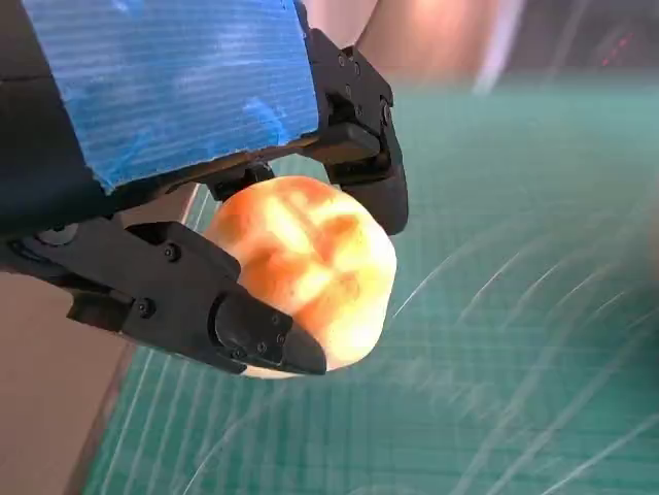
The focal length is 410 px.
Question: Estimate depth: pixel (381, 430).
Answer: 183 millimetres

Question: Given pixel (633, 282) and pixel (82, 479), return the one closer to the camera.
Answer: pixel (82, 479)

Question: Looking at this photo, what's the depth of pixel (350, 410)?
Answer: 189 millimetres

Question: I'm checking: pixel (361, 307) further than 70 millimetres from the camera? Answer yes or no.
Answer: yes

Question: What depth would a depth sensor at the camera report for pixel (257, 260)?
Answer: 115 millimetres

